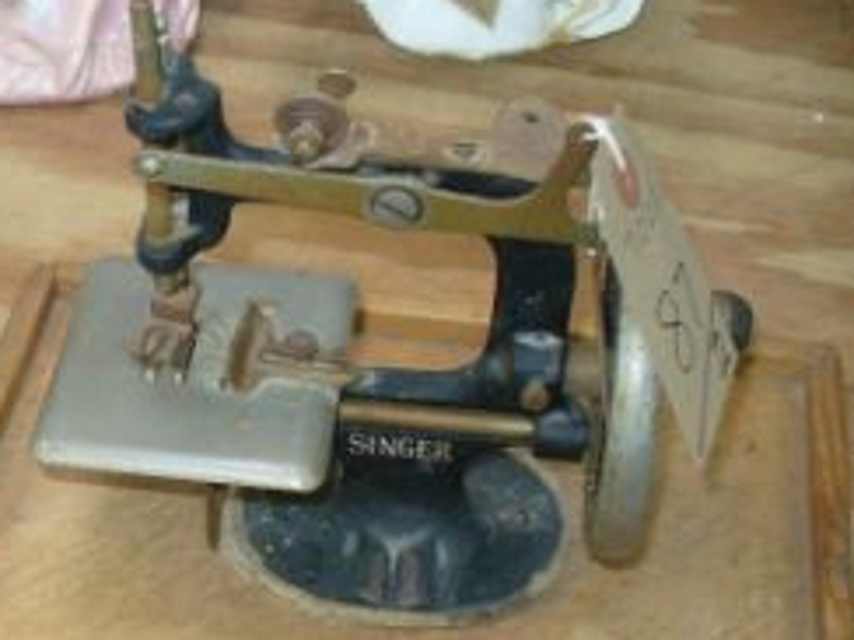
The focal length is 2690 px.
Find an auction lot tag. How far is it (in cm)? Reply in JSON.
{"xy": [663, 285], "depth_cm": 61.1}
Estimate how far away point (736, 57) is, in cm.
86.7
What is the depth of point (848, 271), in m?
0.79
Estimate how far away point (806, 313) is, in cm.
77.9
